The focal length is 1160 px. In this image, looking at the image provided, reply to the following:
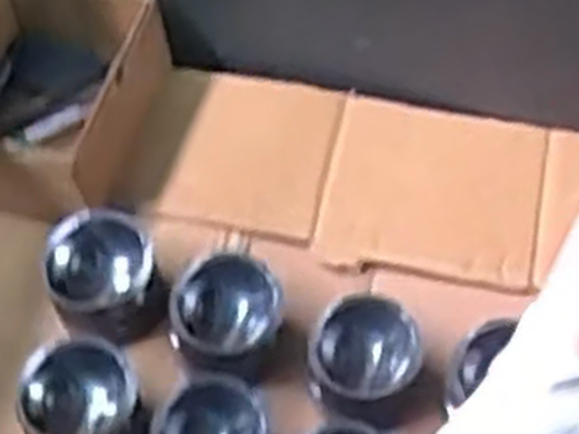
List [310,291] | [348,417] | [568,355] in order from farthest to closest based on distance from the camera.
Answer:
[310,291] → [348,417] → [568,355]

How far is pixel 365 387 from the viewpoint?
0.877 m

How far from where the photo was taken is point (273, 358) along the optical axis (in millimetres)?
927

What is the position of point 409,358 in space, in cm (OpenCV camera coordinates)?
(8.9, 10.5, 85.9)

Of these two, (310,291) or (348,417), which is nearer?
(348,417)

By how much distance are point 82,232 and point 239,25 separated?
9.74 inches

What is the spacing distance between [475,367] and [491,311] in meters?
0.095

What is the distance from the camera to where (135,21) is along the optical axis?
39.26 inches

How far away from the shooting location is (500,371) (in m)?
0.547

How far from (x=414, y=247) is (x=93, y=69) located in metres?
0.342

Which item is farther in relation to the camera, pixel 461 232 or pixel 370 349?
pixel 461 232

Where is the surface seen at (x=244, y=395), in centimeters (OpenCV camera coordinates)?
(-3.3, 13.1, 86.1)

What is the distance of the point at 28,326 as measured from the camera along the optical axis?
3.152ft

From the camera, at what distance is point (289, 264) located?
0.962 meters

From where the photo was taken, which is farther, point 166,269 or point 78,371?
point 166,269

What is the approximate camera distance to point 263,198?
0.992m

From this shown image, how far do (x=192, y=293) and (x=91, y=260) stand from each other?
93 mm

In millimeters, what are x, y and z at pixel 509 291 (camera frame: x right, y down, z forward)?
(182, 61, 952)

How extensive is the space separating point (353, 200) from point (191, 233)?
0.140 m

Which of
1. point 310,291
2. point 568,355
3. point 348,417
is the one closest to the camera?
point 568,355

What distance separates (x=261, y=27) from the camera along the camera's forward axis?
1.031m

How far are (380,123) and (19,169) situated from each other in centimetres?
31.0

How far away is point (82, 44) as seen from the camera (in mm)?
1074
